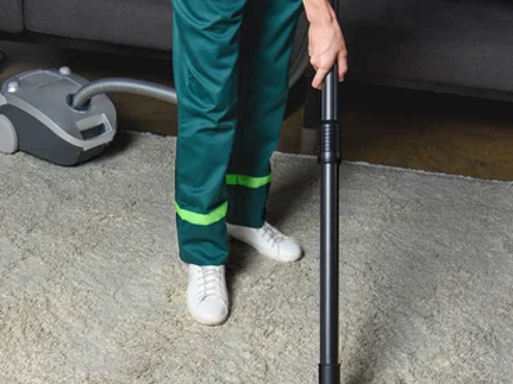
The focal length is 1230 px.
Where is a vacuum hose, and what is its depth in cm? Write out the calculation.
Pixel: (122, 88)
Edges: (74, 94), (174, 90)
Apparent size = √((174 - 74)² + (94 - 90)²) = 100 px
Real size ≈ 25.9 cm
Depth = focal length × real size / apparent size = 1230 × 25.9 / 100 = 318.6 cm
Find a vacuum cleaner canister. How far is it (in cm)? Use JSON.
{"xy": [51, 117], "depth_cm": 331.0}
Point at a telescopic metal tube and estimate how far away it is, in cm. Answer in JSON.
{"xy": [330, 252], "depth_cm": 234.3}
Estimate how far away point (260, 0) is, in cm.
258.9
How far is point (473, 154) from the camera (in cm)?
361.2
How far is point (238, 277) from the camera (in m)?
2.922
